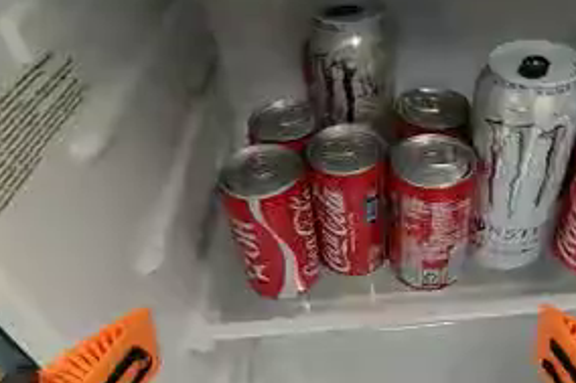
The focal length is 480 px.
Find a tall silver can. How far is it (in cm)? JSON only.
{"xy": [532, 88], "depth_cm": 26.6}
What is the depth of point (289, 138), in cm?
33.3
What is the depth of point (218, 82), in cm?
47.2
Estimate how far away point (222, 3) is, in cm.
46.2
